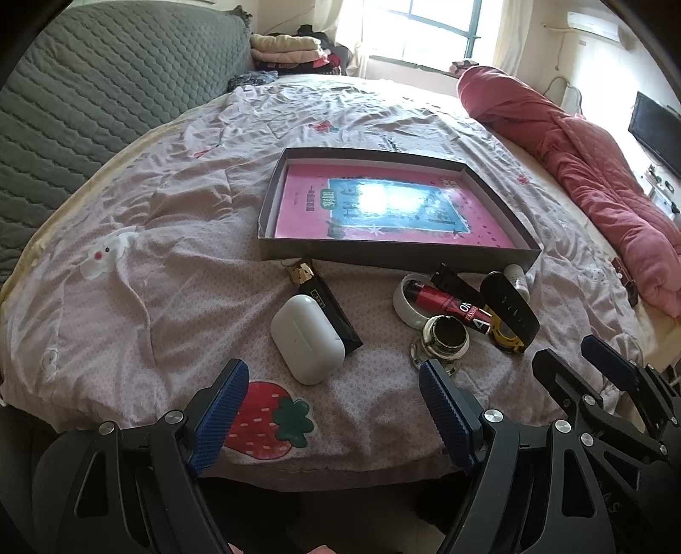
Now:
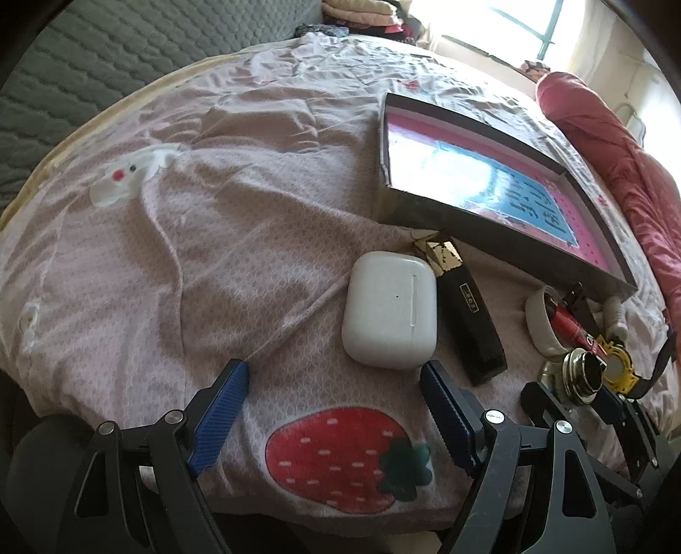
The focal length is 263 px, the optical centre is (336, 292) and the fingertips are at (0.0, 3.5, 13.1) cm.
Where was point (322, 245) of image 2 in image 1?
[227, 283]
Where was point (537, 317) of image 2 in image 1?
[399, 301]
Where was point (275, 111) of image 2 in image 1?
[199, 188]
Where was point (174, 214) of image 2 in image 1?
[139, 279]
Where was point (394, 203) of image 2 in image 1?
[266, 247]
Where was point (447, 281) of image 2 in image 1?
[304, 290]
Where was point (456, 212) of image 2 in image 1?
[318, 242]
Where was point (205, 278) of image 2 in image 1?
[162, 316]
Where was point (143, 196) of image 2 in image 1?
[118, 269]
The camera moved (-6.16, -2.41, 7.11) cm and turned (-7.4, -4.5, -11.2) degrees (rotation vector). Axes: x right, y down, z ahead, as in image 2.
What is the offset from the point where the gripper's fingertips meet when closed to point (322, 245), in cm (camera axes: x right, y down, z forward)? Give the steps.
Match in image 1: (227, 283)
Lens distortion: too large to triangulate
Depth ≈ 13.6 cm
Right of the camera = (x - centre x) * depth / focal length = (322 - 336) * 13.6 / 263 = -0.7 cm
Down from the camera = (y - centre y) * depth / focal length = (245 - 292) * 13.6 / 263 = -2.4 cm
From the fingertips = (right, down, depth) - fingertips = (-0.7, -2.4, 13.6) - (0.0, 3.5, 13.1) = (-0.7, -5.9, 0.5) cm
Would closing now pinch that exact spot? no
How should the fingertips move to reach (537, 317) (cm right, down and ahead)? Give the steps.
Match in image 1: (399, 301)
Lens distortion: too large to triangulate
Depth ≈ 13.2 cm
Right of the camera ≈ 13.0 cm
Down from the camera ≈ 1.6 cm
From the fingertips = (right, down, depth) - fingertips = (13.0, 1.6, 13.2) - (0.0, 3.5, 13.1) = (13.0, -1.9, 0.1) cm
Would closing now pinch that exact spot? no
